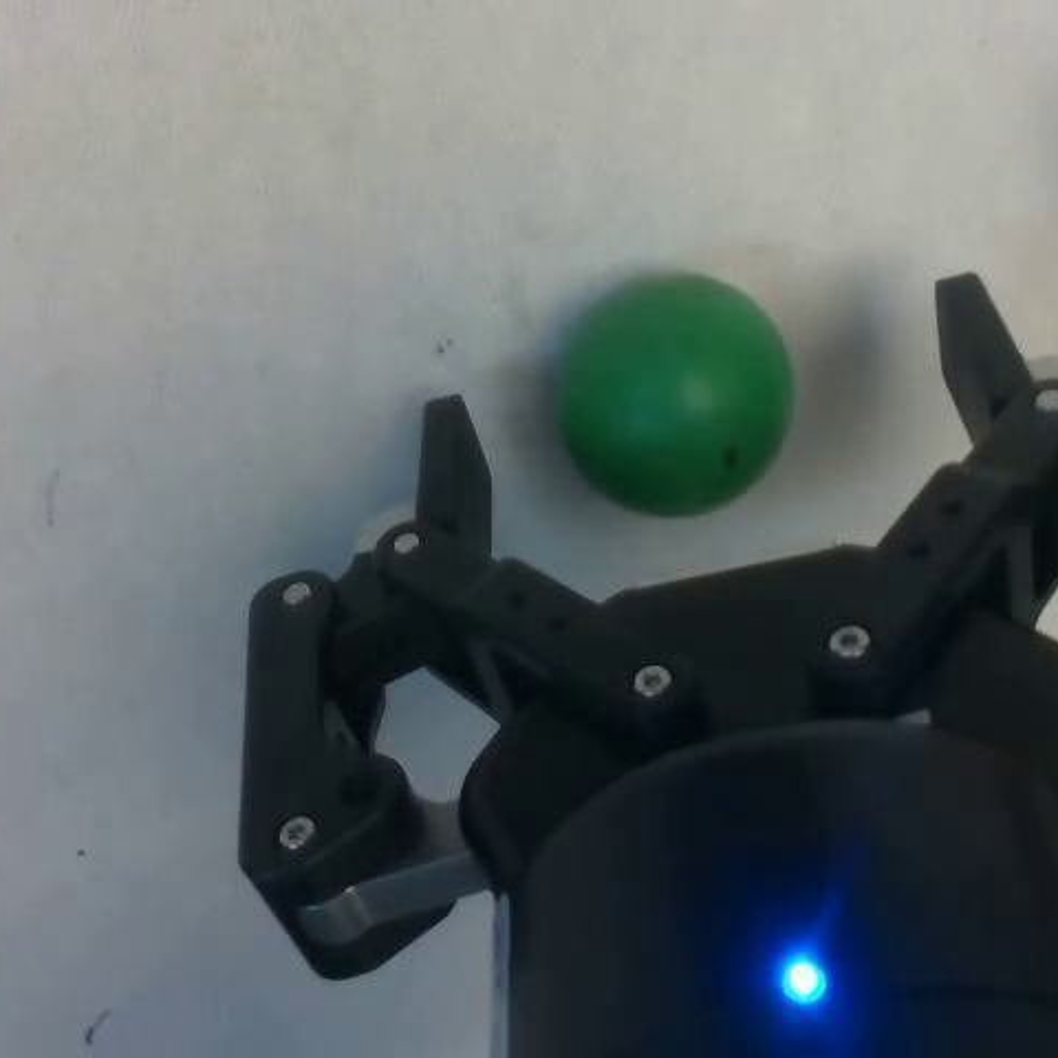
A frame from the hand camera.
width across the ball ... 4.2 cm
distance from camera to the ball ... 22.4 cm
